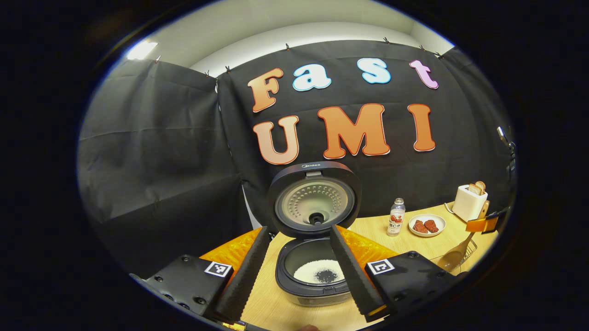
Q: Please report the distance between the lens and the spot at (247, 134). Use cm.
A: 97.9 cm.
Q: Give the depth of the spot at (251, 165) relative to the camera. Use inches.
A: 39.9 in.
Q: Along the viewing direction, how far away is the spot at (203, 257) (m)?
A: 0.073 m.
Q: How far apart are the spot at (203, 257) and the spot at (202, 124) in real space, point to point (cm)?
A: 98.3 cm.
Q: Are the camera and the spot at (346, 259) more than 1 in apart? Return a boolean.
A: True
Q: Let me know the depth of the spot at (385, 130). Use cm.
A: 61.5 cm.
